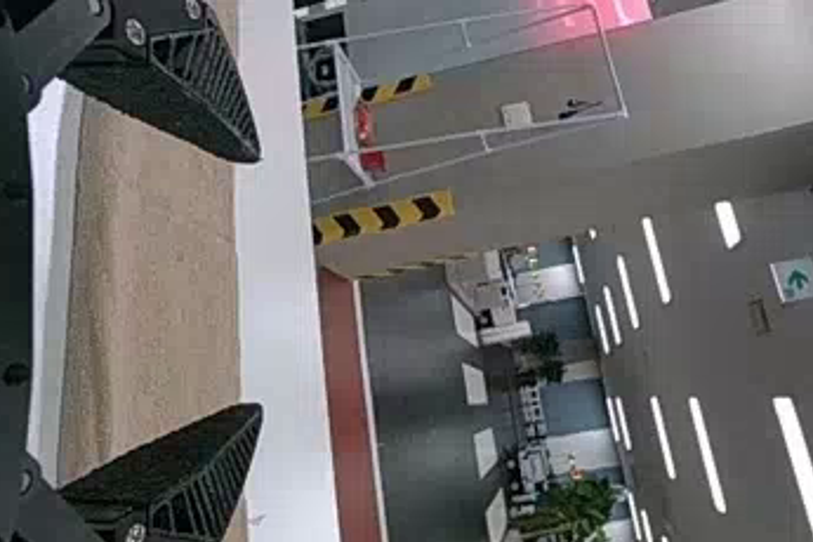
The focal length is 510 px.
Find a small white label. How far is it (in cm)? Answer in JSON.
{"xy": [795, 274], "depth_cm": 281.3}
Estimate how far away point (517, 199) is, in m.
2.32
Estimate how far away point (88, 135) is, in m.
0.33
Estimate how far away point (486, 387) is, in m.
8.45
